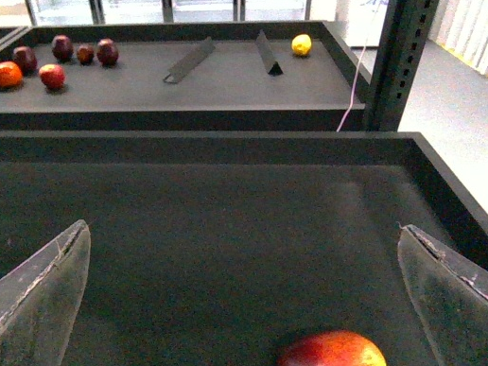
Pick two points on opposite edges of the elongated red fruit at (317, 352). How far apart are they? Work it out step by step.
True size: about 11.0 cm
Edge pixels: (282, 352), (382, 352)
Size in pixels = 382 - 282 = 100 px
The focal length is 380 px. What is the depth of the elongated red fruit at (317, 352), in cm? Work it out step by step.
Depth = focal length * true size / size in pixels = 380 * 11.0 / 100 = 41.8 cm
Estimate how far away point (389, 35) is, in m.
0.714
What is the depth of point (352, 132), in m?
0.794
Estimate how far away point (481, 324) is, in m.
0.072
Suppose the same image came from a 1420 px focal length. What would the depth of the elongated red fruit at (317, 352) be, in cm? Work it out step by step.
Depth = focal length * true size / size in pixels = 1420 * 11.0 / 100 = 156.2 cm
